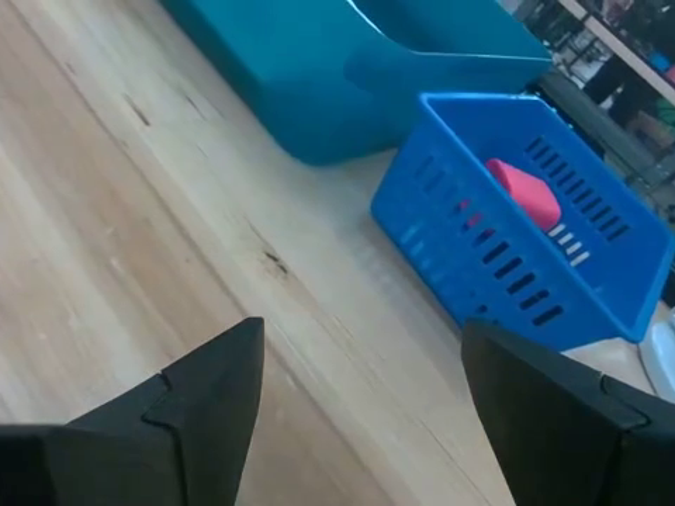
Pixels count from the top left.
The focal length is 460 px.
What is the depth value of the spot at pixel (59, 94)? I'd estimate 15.6cm.
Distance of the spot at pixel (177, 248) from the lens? The depth is 14.4cm.
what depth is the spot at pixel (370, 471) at That's 13.4cm.
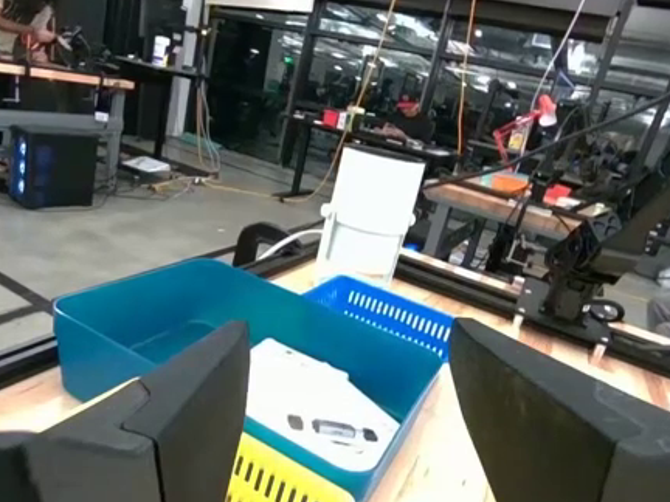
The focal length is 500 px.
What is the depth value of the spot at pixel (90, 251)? I'd estimate 257.1cm.
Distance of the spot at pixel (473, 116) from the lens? The depth is 388.7cm.
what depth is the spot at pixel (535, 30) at That's 387.0cm.
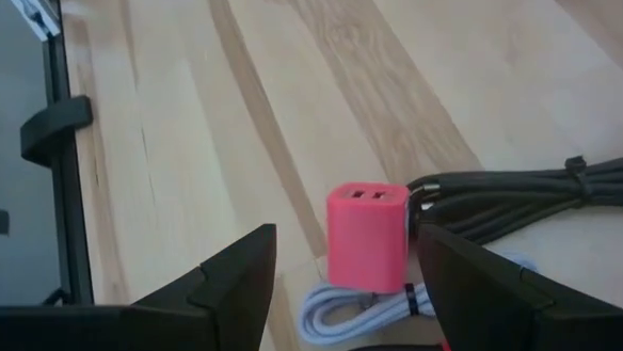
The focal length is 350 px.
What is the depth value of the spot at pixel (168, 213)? I'd estimate 21.3cm.
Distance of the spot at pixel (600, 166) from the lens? The depth is 15.2cm.
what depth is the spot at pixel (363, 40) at That's 22.3cm.
